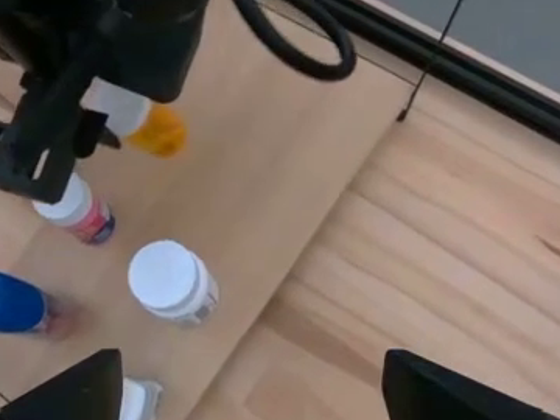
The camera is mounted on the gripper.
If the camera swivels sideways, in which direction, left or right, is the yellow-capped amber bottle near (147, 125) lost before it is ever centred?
Right.
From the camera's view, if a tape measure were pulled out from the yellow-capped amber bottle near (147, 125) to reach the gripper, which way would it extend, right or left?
Right.
